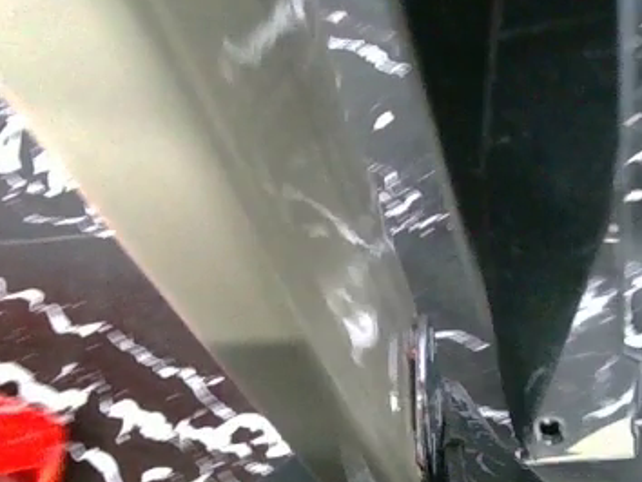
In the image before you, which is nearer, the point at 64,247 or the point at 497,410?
the point at 497,410

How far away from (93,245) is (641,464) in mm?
233

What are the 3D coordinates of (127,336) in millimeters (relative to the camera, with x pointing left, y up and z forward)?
(79, -40, 301)

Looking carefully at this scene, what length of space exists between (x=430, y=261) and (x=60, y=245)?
170mm

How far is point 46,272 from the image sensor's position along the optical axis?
0.326 metres

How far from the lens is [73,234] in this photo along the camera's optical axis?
1.051ft

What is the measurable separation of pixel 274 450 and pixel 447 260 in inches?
3.82

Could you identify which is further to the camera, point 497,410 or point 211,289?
point 497,410

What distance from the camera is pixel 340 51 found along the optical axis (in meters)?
0.267

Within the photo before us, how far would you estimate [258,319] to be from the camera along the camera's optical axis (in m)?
0.070

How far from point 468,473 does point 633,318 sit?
138 mm

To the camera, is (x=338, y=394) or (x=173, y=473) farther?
(x=173, y=473)

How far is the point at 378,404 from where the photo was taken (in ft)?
0.299

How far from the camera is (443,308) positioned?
0.238 meters

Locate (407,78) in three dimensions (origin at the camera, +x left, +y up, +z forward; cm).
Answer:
(-3.1, 5.7, 25.3)

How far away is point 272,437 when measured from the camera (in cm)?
26.4

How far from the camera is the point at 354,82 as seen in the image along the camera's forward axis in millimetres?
263

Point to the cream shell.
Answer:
(196,176)
